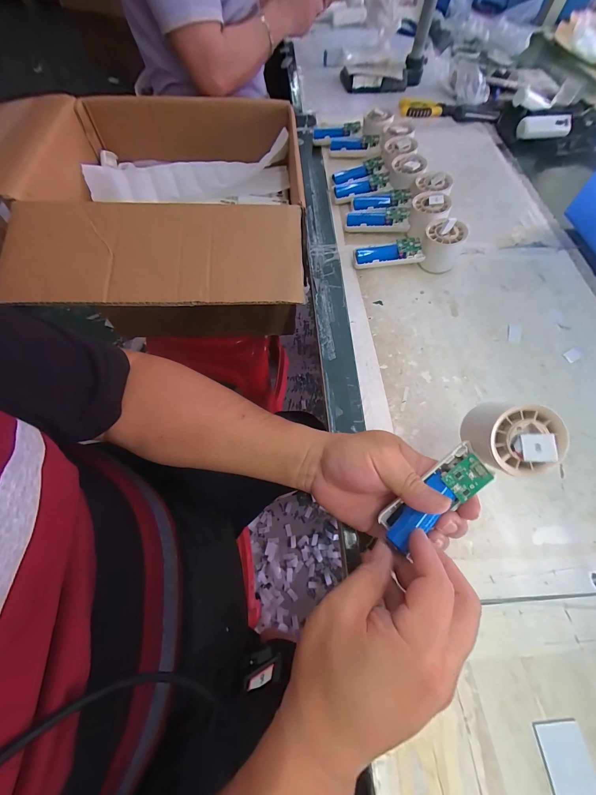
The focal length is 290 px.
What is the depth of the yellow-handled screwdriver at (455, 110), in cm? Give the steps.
Opposite edges: (399, 108), (500, 113)
True span across the line of sight ≈ 22.7 cm
Apparent span = sqrt((500 - 399)^2 + (113 - 108)^2) = 101 px
Depth = focal length * true span / apparent span = 290 * 22.7 / 101 = 65.2 cm
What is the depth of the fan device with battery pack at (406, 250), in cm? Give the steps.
Opposite edges: (355, 268), (468, 231)
True span across the line of sight ≈ 17.7 cm
Apparent span = sqrt((468 - 355)^2 + (268 - 231)^2) = 119 px
Depth = focal length * true span / apparent span = 290 * 17.7 / 119 = 43.1 cm
